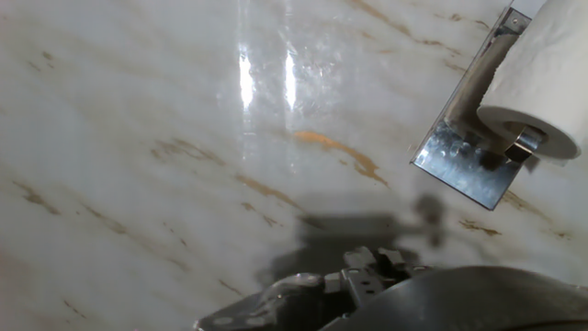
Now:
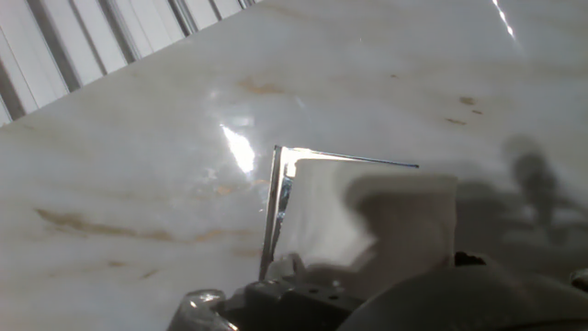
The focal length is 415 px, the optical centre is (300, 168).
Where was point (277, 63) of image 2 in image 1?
out of view
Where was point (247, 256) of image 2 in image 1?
[451, 68]
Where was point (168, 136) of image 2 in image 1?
out of view
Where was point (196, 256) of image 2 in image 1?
[419, 53]
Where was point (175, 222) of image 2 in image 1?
[416, 25]
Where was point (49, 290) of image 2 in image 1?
[317, 33]
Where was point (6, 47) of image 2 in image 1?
out of view
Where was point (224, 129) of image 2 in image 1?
out of view
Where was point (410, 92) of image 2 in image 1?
out of view
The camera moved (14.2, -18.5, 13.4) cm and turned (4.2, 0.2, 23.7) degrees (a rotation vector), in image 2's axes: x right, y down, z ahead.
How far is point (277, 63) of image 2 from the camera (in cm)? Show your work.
In image 1: out of view, so can't triangulate
Estimated depth ≈ 29.7 cm
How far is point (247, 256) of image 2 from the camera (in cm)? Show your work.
In image 1: (451, 68)
Lens distortion: small
Corrected for the turn = (451, 68) rotated by (-4.2, -0.2, -23.7) degrees = (401, 48)
Shift in y = 48 − 256 = -208 px
Pixels from centre = 48 − 168 = -120 px
Depth = (focal length × move down − pixels from centre × move ahead) / shift = (415 × (-18.5) − (-120) × 13.4) / (-208) = (-7677.5 − (-1608)) / (-208) = -6069.5 / (-208) = 29.2 cm
